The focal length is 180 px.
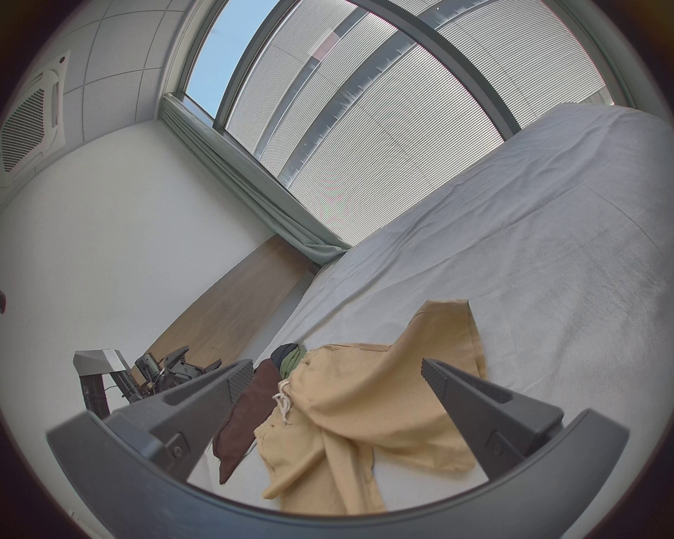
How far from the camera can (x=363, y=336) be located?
0.42 meters

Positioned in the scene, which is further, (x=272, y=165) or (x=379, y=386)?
(x=272, y=165)

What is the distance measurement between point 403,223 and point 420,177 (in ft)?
1.33

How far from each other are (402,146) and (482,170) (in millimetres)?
518

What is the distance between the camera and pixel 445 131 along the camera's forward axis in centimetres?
77.5

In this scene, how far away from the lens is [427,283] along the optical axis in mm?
385

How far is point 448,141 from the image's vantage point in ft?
2.63

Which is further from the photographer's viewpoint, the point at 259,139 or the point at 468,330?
the point at 259,139

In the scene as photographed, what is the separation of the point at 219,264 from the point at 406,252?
1124mm

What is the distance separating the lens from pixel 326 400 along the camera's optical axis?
0.27m

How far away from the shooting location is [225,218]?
1.23 meters

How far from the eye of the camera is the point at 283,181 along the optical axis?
1.31 metres

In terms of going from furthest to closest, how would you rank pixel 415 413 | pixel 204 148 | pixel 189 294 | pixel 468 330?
pixel 204 148
pixel 189 294
pixel 468 330
pixel 415 413

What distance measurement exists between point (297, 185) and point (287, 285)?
753 millimetres

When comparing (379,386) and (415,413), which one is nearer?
(415,413)

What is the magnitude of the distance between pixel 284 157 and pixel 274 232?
1.914 feet

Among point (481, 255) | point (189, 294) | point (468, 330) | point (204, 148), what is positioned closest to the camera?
point (468, 330)

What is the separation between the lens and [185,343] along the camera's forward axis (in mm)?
742

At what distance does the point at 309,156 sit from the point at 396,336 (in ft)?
4.15

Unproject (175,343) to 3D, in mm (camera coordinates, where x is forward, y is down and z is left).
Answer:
(713, 378, 835)

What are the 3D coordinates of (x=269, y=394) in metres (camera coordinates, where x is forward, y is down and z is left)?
(0.467, 0.374, 0.200)

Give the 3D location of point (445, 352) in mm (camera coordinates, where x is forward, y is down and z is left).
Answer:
(212, 111, -149)

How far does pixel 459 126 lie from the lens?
0.73 m
